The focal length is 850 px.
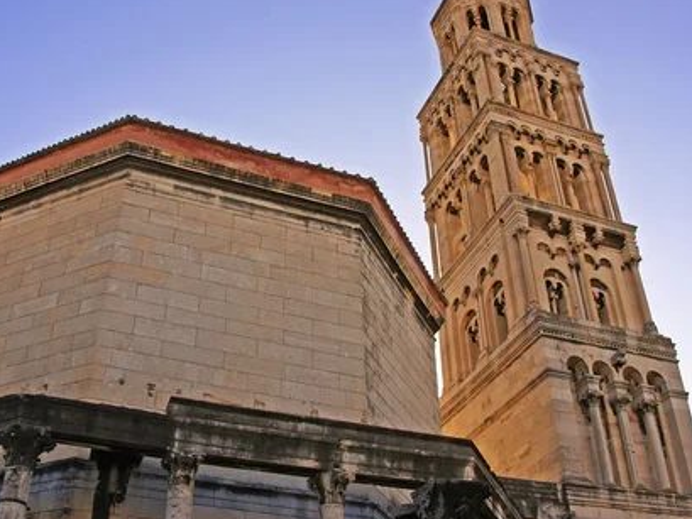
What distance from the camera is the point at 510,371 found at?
90.6 ft

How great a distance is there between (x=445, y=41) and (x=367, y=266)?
29.0 metres

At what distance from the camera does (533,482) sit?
2250 centimetres

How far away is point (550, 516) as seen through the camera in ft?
71.7

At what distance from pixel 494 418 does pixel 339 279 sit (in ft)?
48.8

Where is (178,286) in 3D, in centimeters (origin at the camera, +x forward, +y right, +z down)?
(1315, -258, 42)

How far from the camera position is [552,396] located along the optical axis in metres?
24.9

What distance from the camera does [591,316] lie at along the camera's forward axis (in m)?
28.3

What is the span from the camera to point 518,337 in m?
27.2

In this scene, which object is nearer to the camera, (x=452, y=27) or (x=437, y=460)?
(x=437, y=460)

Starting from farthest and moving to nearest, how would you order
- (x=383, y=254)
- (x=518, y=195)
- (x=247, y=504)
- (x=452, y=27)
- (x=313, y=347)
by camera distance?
(x=452, y=27) > (x=518, y=195) > (x=383, y=254) > (x=313, y=347) > (x=247, y=504)

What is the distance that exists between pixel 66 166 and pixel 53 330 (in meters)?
3.24

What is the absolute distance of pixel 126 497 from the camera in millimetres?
10899

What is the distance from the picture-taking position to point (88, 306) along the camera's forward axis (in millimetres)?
12560

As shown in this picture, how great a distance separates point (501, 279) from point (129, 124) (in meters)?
18.1

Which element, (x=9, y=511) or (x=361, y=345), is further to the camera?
(x=361, y=345)

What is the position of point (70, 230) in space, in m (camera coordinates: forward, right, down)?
(13.86, -4.47, -0.47)

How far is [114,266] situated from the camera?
42.5 ft

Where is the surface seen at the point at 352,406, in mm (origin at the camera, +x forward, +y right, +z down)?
(13191, 107, 2286)

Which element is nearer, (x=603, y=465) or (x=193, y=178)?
(x=193, y=178)

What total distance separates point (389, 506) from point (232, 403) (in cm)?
289

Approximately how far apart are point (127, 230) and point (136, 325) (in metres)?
1.79

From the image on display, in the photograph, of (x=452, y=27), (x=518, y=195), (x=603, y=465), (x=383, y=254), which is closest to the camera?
(x=383, y=254)
